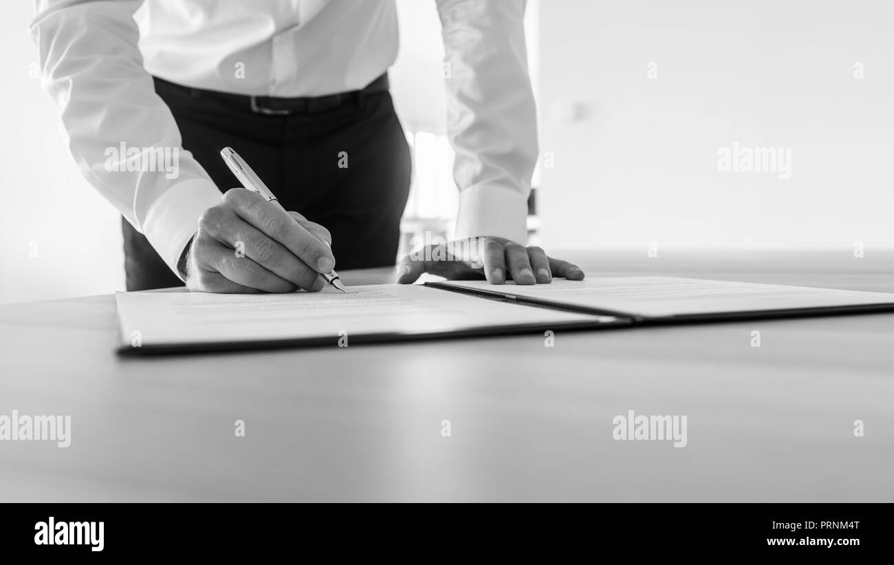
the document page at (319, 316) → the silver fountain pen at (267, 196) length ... 16.9 cm
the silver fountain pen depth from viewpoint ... 59.9 cm
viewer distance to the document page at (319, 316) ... 45.2 cm
